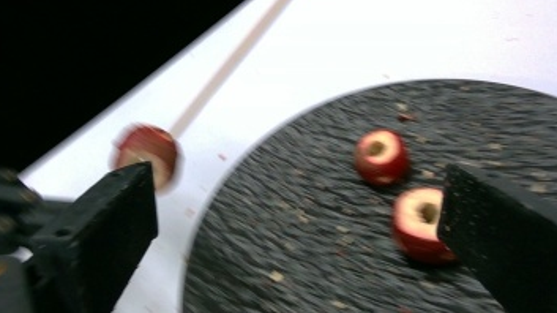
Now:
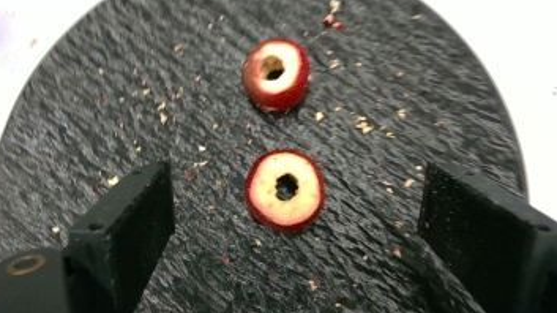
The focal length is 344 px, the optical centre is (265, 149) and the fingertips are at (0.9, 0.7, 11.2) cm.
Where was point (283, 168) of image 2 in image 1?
[419, 200]
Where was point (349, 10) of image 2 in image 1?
[414, 105]
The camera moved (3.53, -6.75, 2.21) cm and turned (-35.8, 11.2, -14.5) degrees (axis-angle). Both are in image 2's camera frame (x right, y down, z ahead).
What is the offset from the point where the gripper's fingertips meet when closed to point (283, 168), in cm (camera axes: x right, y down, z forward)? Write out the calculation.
Match in image 1: (419, 200)
Lens distortion: small
With the camera's turn undone = (419, 200) rotated by (35.8, -11.2, 14.5) degrees = (362, 8)
Parallax in y = 8 − 168 = -160 px
Pixels from centre = 8 − 149 = -141 px
Depth = (focal length × move down − pixels from centre × move ahead) ÷ parallax = (344 × (-6.75) − (-141) × 2.21) ÷ (-160) = (-2322 − (-311.61)) ÷ (-160) = -2010.39 ÷ (-160) = 12.6 cm
Right of the camera = (x − centre x) × depth ÷ focal length = (283 − 265) × 12.6 ÷ 344 = 0.7 cm
Down from the camera = (y − centre y) × depth ÷ focal length = (168 − 149) × 12.6 ÷ 344 = 0.7 cm
Offset = (right, down, depth) − fingertips = (0.7, 0.7, 12.6) − (0.9, 0.7, 11.2) = (-0.2, 0.0, 1.4) cm
If I closed now, would that point be between the fingertips? maybe
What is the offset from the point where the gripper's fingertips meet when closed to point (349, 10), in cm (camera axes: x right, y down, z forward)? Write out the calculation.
Match in image 1: (414, 105)
Lens distortion: small
With the camera's turn undone = (414, 105) rotated by (35.8, -11.2, 14.5) degrees = (407, -108)
Parallax in y = -108 − 10 = -118 px
Pixels from centre = -108 − 149 = -257 px
Depth = (focal length × move down − pixels from centre × move ahead) ÷ parallax = (344 × (-6.75) − (-257) × 2.21) ÷ (-118) = (-2322 − (-567.97)) ÷ (-118) = -1754.03 ÷ (-118) = 14.9 cm
Right of the camera = (x − centre x) × depth ÷ focal length = (349 − 265) × 14.9 ÷ 344 = 3.6 cm
Down from the camera = (y − centre y) × depth ÷ focal length = (10 − 149) × 14.9 ÷ 344 = -6.0 cm
Offset = (right, down, depth) − fingertips = (3.6, -6.0, 14.9) − (0.9, 0.7, 11.2) = (2.7, -6.7, 3.7) cm
If I closed now, would that point be between the fingertips? no
